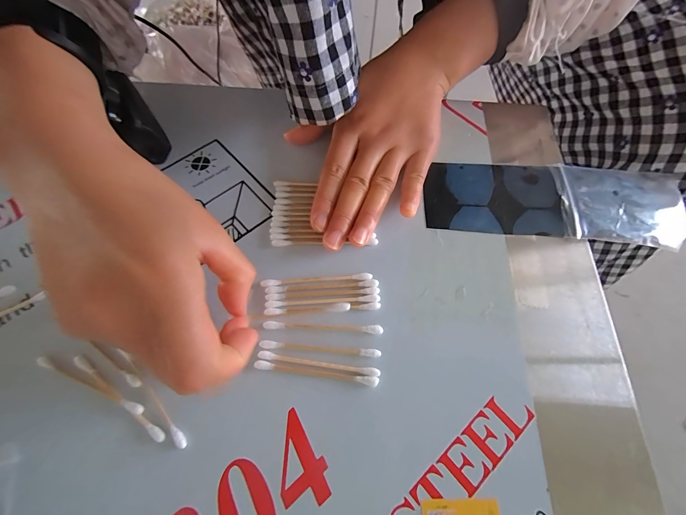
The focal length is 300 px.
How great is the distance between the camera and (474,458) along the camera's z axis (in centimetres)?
15.9

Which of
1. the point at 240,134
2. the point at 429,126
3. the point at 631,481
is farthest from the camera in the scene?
the point at 240,134

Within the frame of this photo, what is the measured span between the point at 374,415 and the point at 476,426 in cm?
5.7

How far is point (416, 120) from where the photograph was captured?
21.7 cm

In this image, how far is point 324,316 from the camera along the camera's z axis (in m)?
0.184

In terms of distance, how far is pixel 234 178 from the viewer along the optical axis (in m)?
0.228

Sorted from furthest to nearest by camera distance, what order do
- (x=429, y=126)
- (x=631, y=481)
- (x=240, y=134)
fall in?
(x=240, y=134) → (x=429, y=126) → (x=631, y=481)

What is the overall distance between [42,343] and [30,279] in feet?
0.155

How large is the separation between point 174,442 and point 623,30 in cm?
43.5

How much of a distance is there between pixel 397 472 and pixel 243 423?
8.6 cm

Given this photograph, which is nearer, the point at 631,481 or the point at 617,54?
the point at 631,481

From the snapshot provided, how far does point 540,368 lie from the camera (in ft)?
0.586

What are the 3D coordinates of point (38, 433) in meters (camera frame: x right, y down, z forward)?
(-0.165, 0.095, 0.161)

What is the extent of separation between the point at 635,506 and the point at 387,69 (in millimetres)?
298

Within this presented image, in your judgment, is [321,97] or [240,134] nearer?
[321,97]

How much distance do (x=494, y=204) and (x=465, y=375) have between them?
12.5 centimetres

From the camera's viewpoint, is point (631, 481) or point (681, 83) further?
point (681, 83)

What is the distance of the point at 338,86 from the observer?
182 mm

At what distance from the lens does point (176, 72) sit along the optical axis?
53.2 cm

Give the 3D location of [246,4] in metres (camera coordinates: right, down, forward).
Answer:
(-0.068, -0.179, 0.210)

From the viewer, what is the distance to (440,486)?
0.504 ft

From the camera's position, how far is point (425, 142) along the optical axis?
219mm

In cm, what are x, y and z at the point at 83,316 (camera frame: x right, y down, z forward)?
(-10.4, 2.4, 11.9)
